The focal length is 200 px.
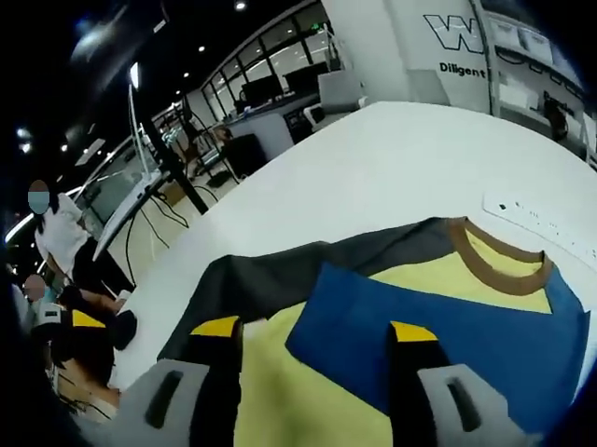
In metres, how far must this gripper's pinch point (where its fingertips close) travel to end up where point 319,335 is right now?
0.035

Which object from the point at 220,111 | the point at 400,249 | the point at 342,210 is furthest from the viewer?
the point at 220,111

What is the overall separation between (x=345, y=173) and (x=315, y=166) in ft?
0.263

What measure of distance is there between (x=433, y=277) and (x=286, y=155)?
1.407 feet

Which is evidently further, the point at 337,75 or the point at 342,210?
the point at 337,75

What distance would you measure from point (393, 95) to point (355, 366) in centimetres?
231.8

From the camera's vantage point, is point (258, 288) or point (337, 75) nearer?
point (258, 288)

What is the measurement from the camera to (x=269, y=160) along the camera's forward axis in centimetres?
222.0

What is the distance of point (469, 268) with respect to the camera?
0.451ft

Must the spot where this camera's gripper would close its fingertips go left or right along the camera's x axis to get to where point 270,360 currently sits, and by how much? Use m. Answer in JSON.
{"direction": "left", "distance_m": 0.045}

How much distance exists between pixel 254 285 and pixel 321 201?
5.94 inches

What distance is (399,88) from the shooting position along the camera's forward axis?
4.858ft

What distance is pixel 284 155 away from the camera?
472 millimetres

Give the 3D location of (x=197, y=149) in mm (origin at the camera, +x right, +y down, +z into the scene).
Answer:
(-2592, -1935, 3719)

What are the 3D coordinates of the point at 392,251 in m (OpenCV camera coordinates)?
(0.081, 0.019, 0.180)

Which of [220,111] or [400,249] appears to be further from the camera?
[220,111]

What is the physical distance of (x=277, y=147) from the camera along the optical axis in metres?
1.972

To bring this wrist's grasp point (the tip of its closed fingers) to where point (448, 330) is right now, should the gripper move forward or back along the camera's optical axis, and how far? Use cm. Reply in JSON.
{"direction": "back", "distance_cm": 1.8}

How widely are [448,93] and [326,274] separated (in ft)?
8.065

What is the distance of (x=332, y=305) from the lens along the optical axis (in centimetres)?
16.1

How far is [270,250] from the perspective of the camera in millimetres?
244

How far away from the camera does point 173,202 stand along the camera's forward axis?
322.1 centimetres

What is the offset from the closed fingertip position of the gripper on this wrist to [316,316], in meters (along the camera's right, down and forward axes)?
(-0.005, 0.017, 0.032)

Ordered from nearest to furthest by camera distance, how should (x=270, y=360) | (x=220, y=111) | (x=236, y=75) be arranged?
(x=270, y=360)
(x=236, y=75)
(x=220, y=111)

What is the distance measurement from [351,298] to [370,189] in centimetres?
16.7

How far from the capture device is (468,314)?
109mm

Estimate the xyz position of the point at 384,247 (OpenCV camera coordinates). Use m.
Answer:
(0.075, 0.014, 0.186)
